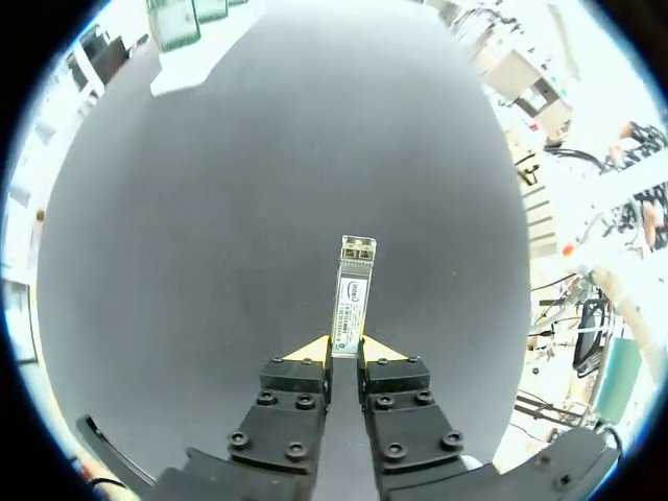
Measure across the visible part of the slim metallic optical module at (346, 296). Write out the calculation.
True size ≈ 1.3 cm
Endpoints: (336, 295), (366, 299)
Apparent size = √((366 - 336)² + (299 - 295)²) = 30 px
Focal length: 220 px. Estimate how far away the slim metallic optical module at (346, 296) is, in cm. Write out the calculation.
Distance from the camera = focal length · true size / apparent size = 220 · 1.3 / 30 = 9.5 cm
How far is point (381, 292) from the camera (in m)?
0.142
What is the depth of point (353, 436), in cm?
11.9
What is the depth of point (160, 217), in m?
0.119
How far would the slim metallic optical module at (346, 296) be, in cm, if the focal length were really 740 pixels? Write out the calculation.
Distance from the camera = focal length · true size / apparent size = 740 · 1.3 / 30 = 32.1 cm
